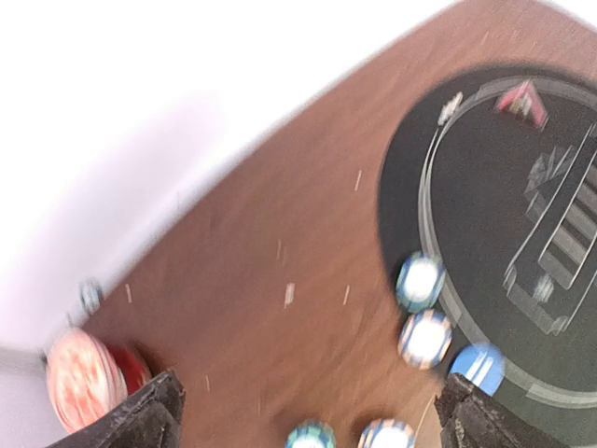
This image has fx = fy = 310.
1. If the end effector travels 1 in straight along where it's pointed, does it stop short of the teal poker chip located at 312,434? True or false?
True.
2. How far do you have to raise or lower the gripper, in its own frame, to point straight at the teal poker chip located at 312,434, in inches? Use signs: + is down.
+6.0
